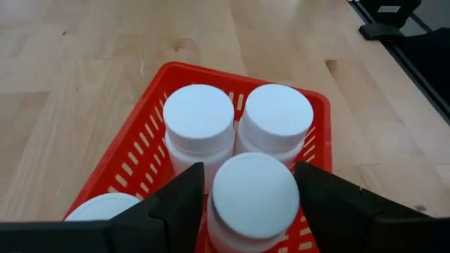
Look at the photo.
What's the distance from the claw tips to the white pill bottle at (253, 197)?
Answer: about 2.1cm
